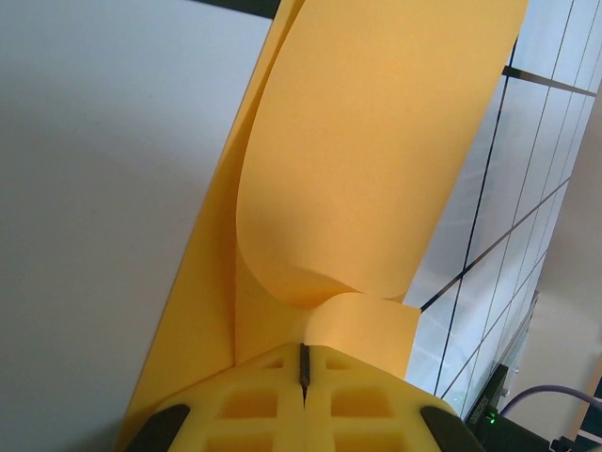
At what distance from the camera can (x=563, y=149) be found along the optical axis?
36.4 centimetres

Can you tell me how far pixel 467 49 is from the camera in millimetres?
119

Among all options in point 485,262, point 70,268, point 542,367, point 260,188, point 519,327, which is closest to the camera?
point 70,268

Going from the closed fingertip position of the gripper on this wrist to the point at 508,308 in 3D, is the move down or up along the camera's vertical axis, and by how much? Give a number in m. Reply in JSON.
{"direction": "down", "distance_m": 0.047}

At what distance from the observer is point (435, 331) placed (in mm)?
189

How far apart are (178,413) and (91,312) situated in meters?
0.023

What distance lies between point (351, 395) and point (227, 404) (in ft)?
0.078

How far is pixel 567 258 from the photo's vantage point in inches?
21.90

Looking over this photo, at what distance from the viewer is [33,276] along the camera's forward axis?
46mm

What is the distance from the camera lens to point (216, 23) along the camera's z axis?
5.5 cm

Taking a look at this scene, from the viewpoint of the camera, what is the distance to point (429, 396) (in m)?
0.067

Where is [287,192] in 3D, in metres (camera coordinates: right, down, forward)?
(-0.002, -0.007, 0.077)

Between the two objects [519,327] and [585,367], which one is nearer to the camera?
[519,327]

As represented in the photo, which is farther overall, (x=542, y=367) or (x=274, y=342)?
(x=542, y=367)

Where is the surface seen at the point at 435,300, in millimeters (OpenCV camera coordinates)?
(64, 34, 174)

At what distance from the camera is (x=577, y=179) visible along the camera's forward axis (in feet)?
1.700

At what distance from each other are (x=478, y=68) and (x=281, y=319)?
0.111 metres

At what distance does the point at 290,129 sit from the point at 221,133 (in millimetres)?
16

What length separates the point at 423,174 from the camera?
0.122m

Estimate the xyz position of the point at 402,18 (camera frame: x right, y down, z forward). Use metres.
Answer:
(0.024, -0.050, 0.088)

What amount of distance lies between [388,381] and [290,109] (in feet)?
0.183

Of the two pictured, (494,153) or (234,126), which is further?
(494,153)

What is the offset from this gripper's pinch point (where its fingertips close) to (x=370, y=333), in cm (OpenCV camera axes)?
(2.2, 0.1, 3.1)

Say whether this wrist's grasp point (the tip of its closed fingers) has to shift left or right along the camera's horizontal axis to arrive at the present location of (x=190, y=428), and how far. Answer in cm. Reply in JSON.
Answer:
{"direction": "left", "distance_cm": 1.9}

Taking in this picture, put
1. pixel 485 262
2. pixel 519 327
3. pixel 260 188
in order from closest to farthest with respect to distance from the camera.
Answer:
pixel 260 188
pixel 485 262
pixel 519 327

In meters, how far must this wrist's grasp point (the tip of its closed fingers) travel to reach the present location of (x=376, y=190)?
0.050
